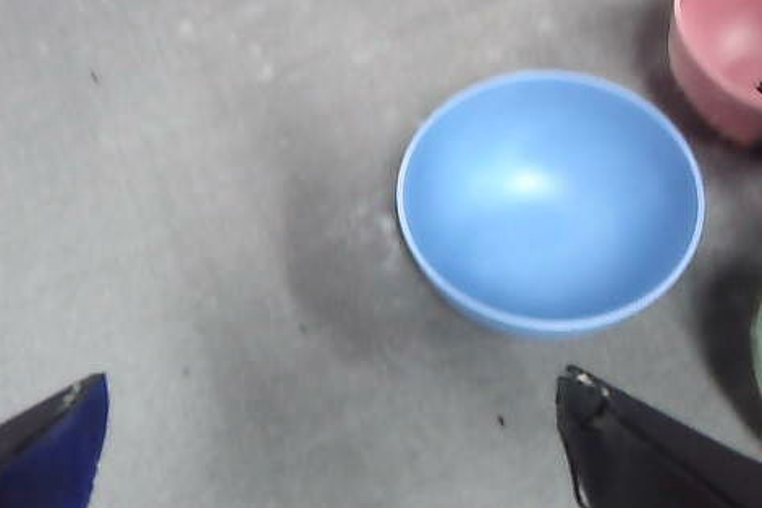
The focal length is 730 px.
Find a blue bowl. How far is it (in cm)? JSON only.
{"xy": [550, 188], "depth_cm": 44.2}
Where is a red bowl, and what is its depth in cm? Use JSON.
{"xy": [748, 2], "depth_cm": 47.4}
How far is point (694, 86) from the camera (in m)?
0.421
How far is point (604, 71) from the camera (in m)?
0.495
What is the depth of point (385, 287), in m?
0.445
